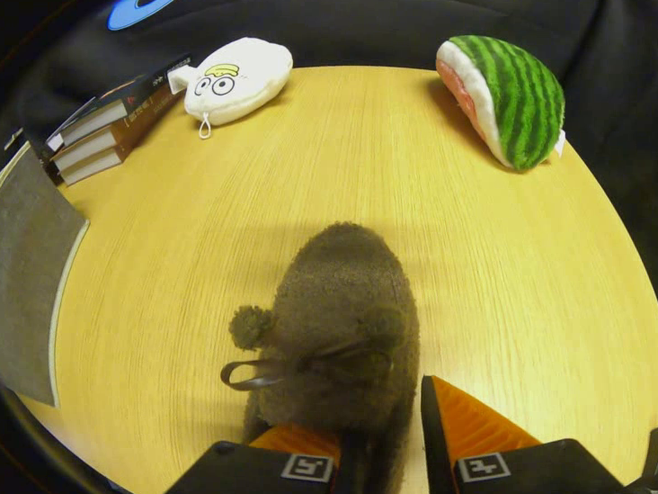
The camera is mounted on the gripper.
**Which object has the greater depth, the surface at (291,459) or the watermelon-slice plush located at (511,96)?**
the watermelon-slice plush located at (511,96)

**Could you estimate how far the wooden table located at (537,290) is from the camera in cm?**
19 centimeters

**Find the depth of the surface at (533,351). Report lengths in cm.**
16 centimeters

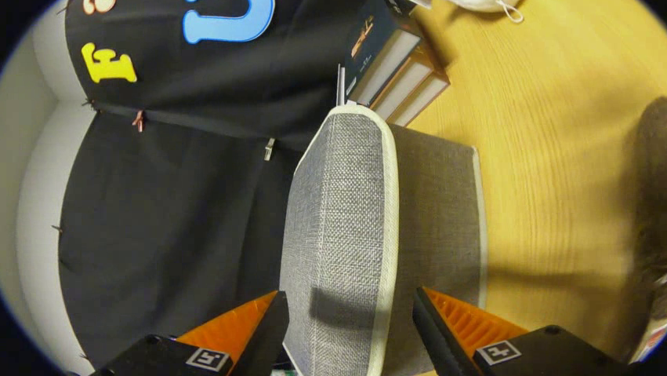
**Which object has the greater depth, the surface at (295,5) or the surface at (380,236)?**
the surface at (295,5)

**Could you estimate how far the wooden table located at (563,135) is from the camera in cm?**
15 centimeters

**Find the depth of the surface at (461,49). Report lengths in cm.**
29 centimeters

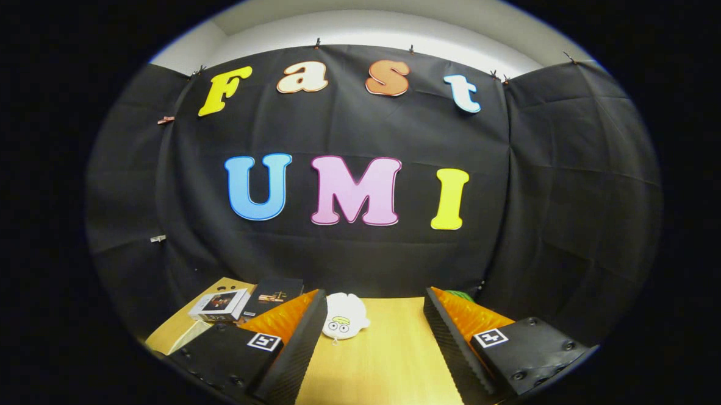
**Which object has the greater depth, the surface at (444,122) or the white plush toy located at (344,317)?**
the surface at (444,122)

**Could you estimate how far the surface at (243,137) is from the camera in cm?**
74 centimeters

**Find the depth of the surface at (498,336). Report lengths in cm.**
5 centimeters

